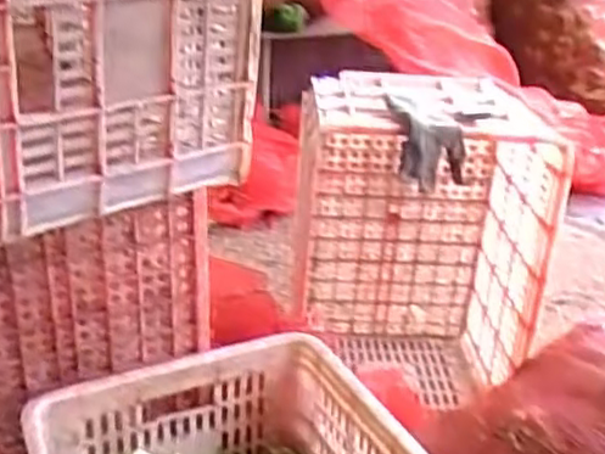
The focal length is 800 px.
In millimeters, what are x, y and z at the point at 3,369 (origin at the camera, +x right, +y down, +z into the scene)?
(-345, 164, 927)

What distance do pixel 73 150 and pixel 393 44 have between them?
1774 mm

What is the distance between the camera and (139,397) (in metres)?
0.921

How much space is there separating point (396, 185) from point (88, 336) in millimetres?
617

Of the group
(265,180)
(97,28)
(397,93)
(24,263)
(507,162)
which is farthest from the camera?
(265,180)

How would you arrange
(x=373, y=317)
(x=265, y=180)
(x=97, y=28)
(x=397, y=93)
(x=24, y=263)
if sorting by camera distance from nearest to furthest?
(x=97, y=28)
(x=24, y=263)
(x=397, y=93)
(x=373, y=317)
(x=265, y=180)

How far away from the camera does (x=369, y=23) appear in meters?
2.264

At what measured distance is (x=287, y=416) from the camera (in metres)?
1.026

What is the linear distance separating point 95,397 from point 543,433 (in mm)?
492

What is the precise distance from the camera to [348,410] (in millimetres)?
920

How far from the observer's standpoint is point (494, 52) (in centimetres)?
234.4

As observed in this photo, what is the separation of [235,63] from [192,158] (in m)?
0.109

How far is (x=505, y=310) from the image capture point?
1.264 m

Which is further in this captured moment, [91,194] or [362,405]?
[362,405]

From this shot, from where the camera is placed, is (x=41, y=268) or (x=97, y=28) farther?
(x=41, y=268)

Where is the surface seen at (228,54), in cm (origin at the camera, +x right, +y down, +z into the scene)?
(-7.7, -17.8, 82.9)

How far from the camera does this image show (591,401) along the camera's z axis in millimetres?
891

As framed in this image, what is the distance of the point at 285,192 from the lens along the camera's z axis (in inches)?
76.27

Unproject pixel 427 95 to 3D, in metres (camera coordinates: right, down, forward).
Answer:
(0.192, -0.202, 1.229)

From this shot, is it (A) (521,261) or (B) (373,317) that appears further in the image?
(B) (373,317)

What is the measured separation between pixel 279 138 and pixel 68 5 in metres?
1.630

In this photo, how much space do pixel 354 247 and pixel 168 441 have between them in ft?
1.827

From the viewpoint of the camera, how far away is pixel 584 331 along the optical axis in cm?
101.4
